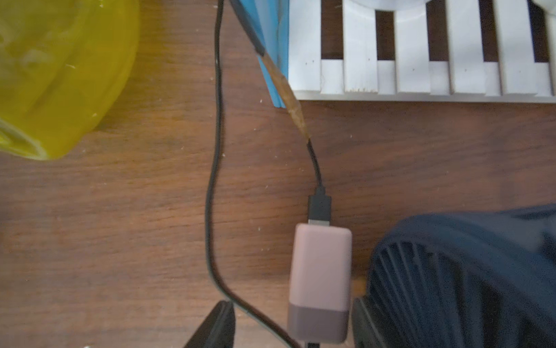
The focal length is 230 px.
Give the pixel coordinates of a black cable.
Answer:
(212, 187)

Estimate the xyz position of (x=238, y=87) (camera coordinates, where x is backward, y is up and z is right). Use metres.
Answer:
(-0.149, 0.052, -0.025)

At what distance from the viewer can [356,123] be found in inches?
5.44

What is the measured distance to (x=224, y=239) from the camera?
137 millimetres

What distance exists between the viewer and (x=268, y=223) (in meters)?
0.14

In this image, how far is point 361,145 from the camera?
13.6 centimetres

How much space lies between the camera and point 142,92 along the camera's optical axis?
5.96 inches

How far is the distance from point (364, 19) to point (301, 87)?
5.3 centimetres

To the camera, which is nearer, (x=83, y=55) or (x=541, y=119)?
(x=83, y=55)

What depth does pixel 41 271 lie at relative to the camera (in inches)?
5.67

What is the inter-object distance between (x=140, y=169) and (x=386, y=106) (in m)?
0.16

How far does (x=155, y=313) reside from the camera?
0.13 meters

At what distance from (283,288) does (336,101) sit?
0.357ft

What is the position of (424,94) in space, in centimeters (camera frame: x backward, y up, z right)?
(-12.8, 4.2, 8.3)

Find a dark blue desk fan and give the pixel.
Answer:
(478, 293)

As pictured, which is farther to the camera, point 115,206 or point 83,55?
point 115,206

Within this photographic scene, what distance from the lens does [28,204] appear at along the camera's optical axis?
0.491 ft

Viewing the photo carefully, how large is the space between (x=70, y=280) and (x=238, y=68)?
0.16 m

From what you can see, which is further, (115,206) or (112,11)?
(115,206)
